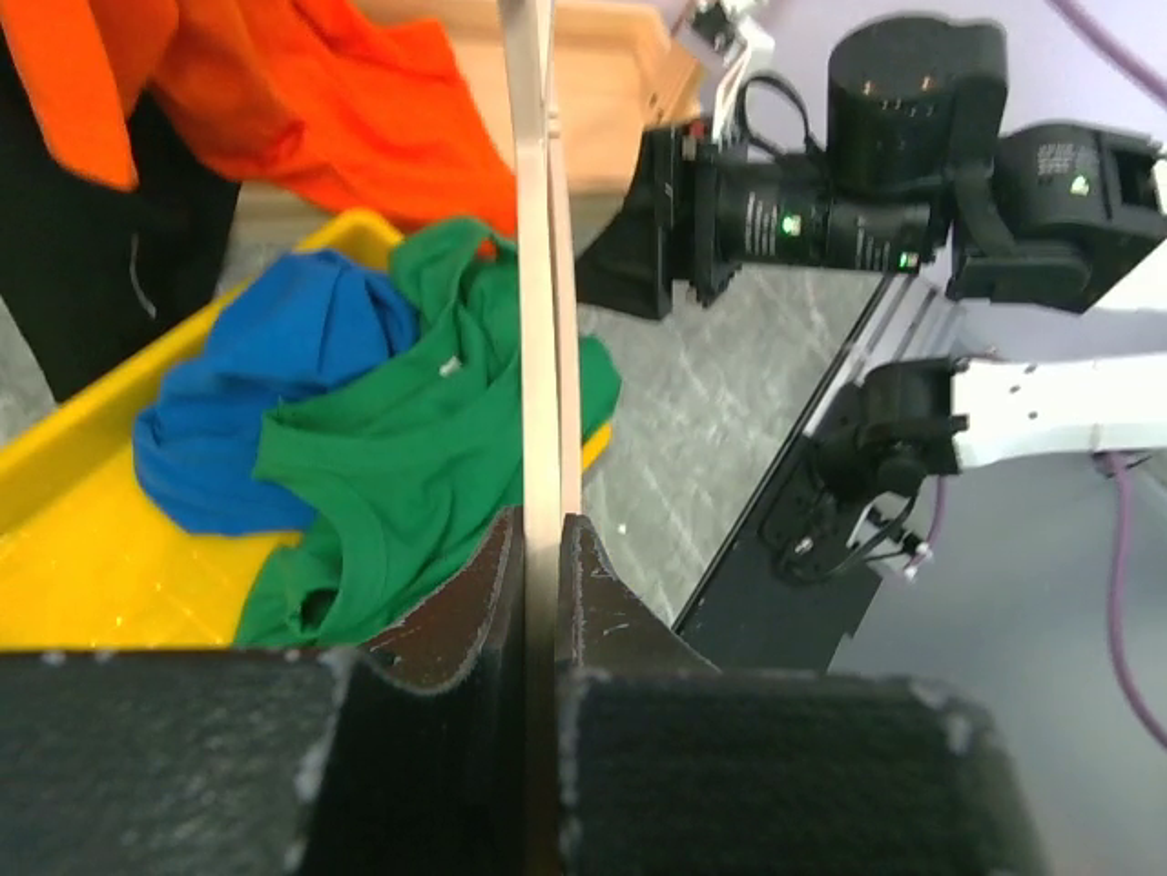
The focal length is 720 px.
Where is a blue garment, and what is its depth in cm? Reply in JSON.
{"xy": [321, 318], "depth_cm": 43.2}
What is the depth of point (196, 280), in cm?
48.5
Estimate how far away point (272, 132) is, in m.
0.479
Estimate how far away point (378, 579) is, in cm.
38.7
